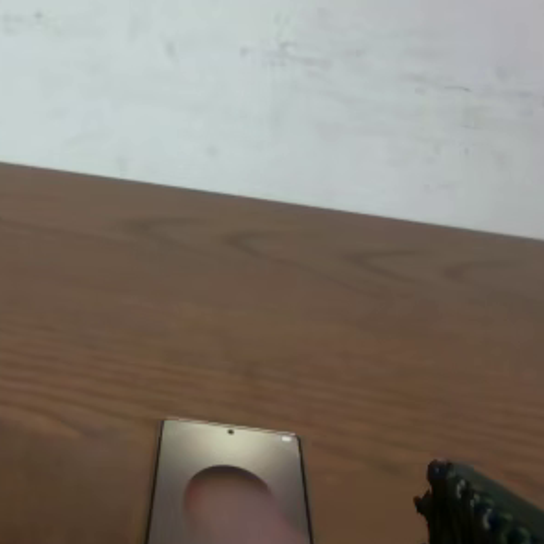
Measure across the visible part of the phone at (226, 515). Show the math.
Physical size ≈ 7.8 cm
Edges: (150, 515), (308, 515)
Size in pixels = 308 − 150 = 158 px
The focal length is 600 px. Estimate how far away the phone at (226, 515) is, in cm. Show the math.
Distance = focal length × physical size ÷ size in pixels = 600 × 7.8 ÷ 158 = 29.6 cm
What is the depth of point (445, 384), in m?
0.40
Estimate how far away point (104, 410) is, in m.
0.33
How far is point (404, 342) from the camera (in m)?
0.43
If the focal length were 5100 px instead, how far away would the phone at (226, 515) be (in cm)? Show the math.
Distance = focal length × physical size ÷ size in pixels = 5100 × 7.8 ÷ 158 = 251.8 cm
